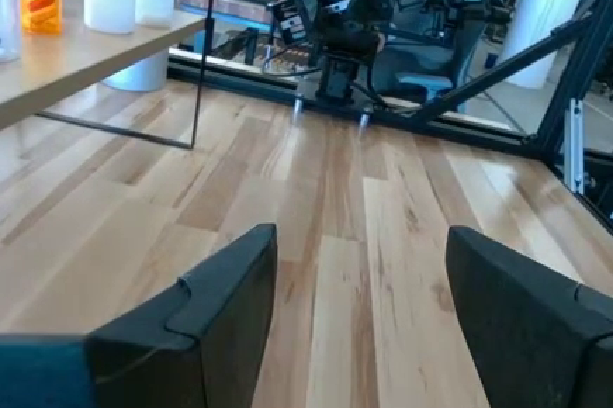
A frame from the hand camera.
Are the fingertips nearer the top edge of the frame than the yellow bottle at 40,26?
no
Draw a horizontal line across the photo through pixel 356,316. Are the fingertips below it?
no
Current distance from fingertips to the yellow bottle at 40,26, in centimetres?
28.6
